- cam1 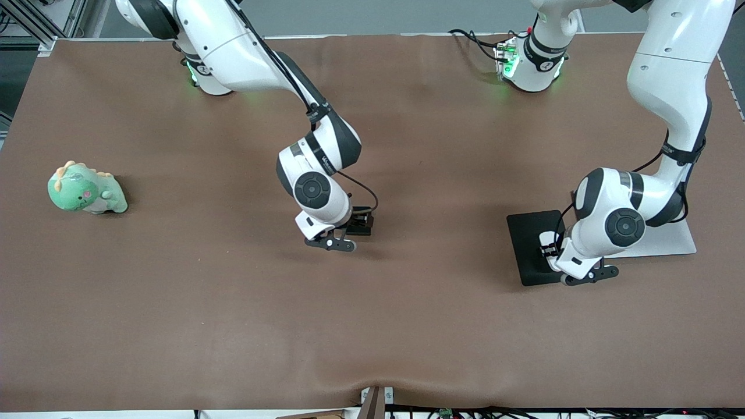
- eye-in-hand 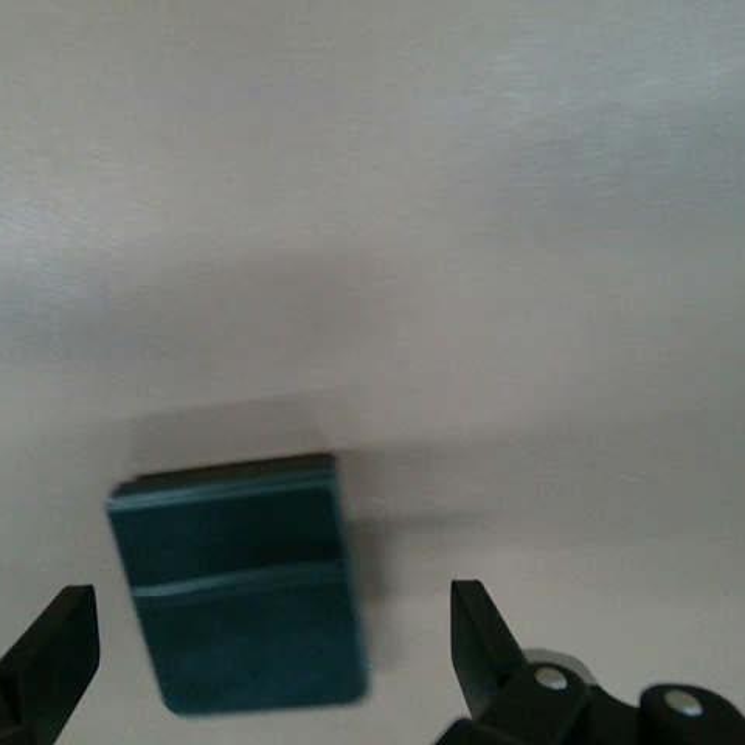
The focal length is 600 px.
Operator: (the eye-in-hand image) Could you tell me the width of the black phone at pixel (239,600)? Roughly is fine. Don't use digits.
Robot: sixty-five millimetres
